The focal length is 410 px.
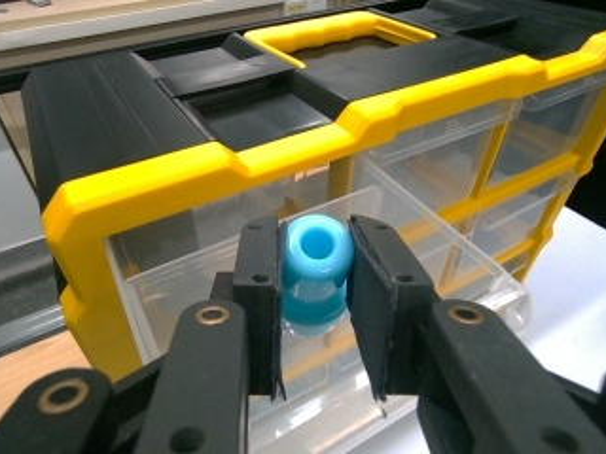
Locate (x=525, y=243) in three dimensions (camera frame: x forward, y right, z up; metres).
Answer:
(0.410, 0.212, -0.015)

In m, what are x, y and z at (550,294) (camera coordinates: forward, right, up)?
(0.519, 0.297, -0.081)

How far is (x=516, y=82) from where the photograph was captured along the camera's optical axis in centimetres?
23.3

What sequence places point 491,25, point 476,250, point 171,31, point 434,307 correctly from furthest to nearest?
1. point 171,31
2. point 491,25
3. point 476,250
4. point 434,307

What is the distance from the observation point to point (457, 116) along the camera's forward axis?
0.729 ft

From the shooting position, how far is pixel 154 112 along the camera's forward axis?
0.18m

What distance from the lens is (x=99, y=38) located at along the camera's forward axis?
1.12 m

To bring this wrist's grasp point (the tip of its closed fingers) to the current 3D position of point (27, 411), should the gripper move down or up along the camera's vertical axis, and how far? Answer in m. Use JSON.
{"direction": "down", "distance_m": 0.017}

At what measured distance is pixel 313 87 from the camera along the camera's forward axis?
0.21 meters

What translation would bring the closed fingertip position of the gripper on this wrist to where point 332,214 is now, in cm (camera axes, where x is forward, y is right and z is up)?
(6.3, 1.1, 1.3)

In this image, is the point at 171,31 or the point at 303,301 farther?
the point at 171,31

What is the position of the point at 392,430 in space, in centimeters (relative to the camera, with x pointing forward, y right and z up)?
(38.9, 8.3, -19.0)

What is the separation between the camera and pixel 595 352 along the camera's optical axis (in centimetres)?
45.9

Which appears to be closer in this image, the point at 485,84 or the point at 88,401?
the point at 88,401

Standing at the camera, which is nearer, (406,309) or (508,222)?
(406,309)

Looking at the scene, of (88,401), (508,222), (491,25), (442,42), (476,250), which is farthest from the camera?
(508,222)

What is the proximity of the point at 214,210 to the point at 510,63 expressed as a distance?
0.595 feet

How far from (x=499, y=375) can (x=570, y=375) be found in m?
0.47

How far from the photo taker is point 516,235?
0.39m

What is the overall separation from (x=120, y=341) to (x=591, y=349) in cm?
49.1

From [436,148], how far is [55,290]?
1.39m

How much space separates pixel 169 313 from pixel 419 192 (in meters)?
0.17

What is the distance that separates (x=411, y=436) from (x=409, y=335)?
362 millimetres

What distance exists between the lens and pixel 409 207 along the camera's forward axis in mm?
173

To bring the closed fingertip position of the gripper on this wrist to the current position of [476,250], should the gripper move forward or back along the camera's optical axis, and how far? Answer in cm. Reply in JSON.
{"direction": "forward", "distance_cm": 3.6}

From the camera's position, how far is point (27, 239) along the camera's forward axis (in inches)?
51.87

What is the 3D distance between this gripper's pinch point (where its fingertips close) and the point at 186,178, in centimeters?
6.1
